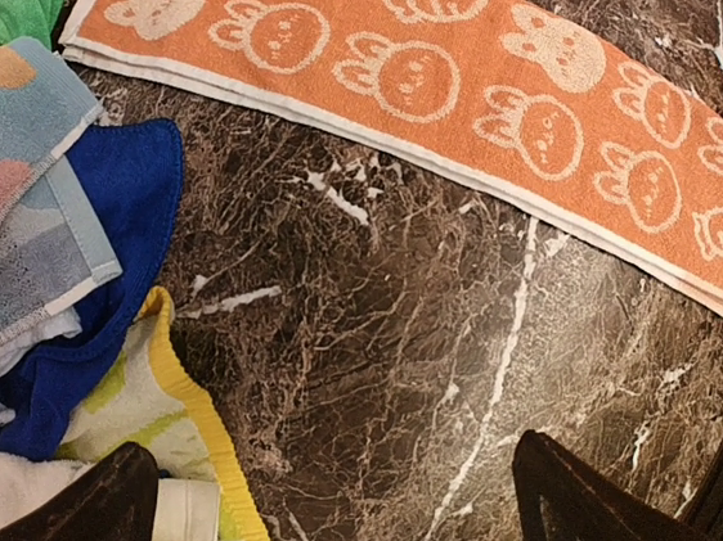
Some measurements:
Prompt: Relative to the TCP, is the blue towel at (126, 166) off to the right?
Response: Nope

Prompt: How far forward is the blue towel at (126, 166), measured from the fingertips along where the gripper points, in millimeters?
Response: 150

